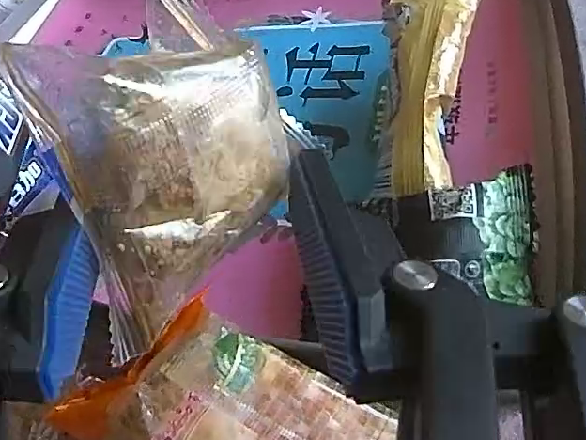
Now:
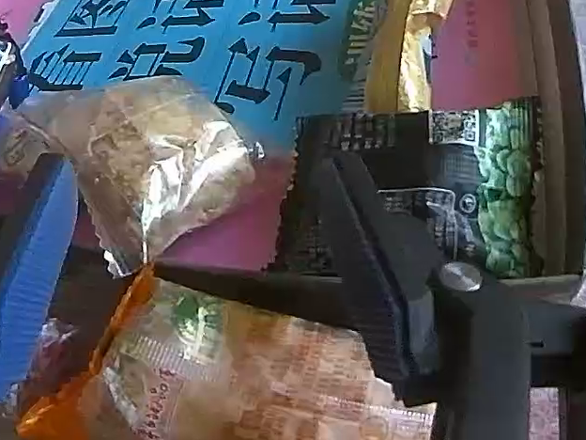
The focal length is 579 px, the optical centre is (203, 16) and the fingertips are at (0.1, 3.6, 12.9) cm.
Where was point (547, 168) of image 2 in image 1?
[555, 234]
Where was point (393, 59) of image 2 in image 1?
[415, 139]
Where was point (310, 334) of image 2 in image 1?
[327, 392]
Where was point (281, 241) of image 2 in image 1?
[304, 319]
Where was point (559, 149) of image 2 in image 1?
[570, 218]
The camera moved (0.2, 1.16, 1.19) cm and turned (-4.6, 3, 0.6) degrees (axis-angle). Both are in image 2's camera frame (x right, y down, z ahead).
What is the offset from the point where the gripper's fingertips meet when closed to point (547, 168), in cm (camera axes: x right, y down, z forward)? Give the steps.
Same point in image 1: (555, 234)
Lens distortion: too large to triangulate
Estimated depth ≈ 12.6 cm
Right of the camera ≈ 8.9 cm
Down from the camera ≈ 3.9 cm
From the fingertips = (right, down, depth) − fingertips = (8.9, 3.9, 12.6) − (0.1, 3.6, 12.9) = (8.8, 0.3, -0.3) cm
Between the fingers? no
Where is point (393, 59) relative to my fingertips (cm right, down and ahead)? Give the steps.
Same point in image 1: (415, 139)
Lens distortion: too large to triangulate
Estimated depth ≈ 15.8 cm
Right of the camera ≈ 5.4 cm
Down from the camera ≈ 1.2 cm
From the fingertips = (right, down, depth) − fingertips = (5.4, 1.2, 15.8) − (0.1, 3.6, 12.9) = (5.3, -2.4, 2.9) cm
Between the fingers? no
